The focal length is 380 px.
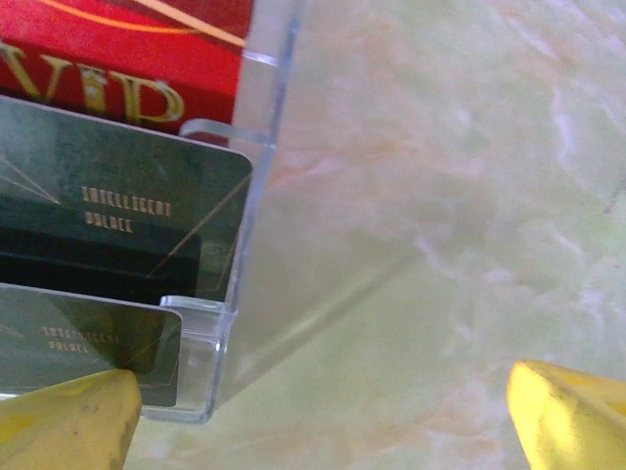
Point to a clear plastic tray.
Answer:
[262, 148]

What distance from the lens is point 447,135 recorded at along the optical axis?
0.162m

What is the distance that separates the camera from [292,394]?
12.2cm

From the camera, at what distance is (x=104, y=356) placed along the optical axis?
8.7cm

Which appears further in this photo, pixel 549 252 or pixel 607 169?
pixel 607 169

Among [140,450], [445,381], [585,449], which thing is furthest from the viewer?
[445,381]

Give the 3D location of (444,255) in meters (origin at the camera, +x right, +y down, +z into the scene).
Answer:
(0.050, 0.008, 0.148)

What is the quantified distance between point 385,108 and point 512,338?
104 millimetres

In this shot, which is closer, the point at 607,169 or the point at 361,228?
the point at 361,228

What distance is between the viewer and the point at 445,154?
0.523ft

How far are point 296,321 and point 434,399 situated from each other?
0.057m

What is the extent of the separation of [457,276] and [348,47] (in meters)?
0.104

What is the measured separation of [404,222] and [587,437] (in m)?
0.090

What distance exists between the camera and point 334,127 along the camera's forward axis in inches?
5.85

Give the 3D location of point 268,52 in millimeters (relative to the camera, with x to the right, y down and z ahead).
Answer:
(-18, -71, 147)

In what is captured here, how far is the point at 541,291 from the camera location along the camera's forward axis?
0.156 m

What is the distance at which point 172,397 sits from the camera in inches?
4.01

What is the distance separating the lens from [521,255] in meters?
0.158
